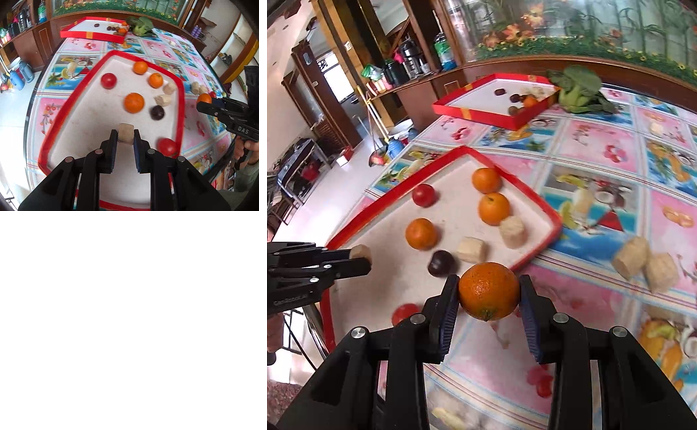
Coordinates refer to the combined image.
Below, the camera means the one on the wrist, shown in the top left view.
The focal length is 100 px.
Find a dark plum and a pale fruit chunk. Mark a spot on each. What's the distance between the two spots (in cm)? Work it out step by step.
Dark plum: pixel (156, 112), depth: about 17.2 cm
Pale fruit chunk: pixel (125, 133), depth: about 11.0 cm
Offset in the image plane: about 5.9 cm
Depth offset = 17.2 - 11.0 = 6.2 cm
Straight-line distance = sqrt(offset in the image plane^2 + depth offset^2) = sqrt(5.9^2 + 6.2^2) = 8.6 cm
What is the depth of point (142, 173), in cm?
6.5
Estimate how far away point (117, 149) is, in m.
0.150
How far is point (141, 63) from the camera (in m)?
0.214
